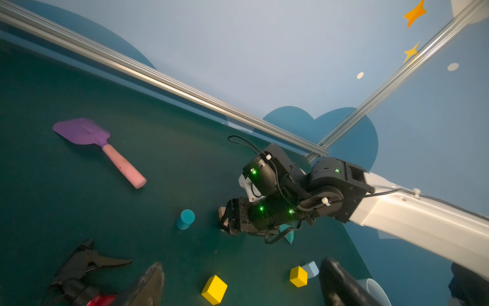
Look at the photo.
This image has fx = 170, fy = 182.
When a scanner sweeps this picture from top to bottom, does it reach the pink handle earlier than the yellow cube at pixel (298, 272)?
Yes.
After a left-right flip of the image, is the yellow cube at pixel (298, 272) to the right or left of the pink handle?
Left.
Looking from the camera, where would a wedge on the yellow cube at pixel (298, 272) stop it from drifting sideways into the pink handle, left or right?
Left.
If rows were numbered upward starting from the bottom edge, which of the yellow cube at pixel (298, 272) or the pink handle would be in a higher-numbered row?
The pink handle.
